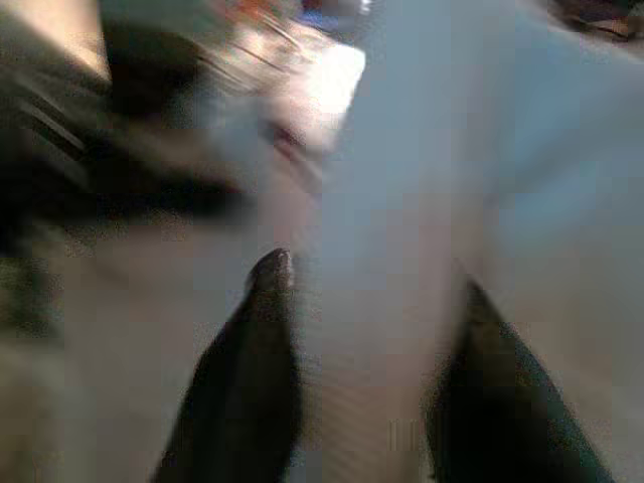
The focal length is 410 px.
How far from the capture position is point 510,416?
0.06 m

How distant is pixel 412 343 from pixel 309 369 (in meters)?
0.02

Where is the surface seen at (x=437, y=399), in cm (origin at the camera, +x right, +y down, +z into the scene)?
(1.7, 2.4, 5.9)

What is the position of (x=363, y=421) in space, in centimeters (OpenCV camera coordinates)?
(0.6, 2.6, 5.8)

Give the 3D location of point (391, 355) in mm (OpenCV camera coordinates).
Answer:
(11, 17, 59)

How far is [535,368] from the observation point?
2.30 inches

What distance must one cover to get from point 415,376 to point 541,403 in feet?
0.06

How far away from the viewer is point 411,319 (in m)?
0.06

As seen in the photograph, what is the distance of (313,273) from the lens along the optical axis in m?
0.07

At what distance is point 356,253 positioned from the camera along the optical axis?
64 mm

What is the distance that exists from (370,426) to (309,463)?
1.0cm

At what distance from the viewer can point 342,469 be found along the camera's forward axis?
5.7 cm

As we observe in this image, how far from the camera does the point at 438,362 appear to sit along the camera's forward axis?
60mm

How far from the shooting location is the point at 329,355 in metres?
0.06

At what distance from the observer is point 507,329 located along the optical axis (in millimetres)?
61

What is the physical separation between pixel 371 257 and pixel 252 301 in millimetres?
20
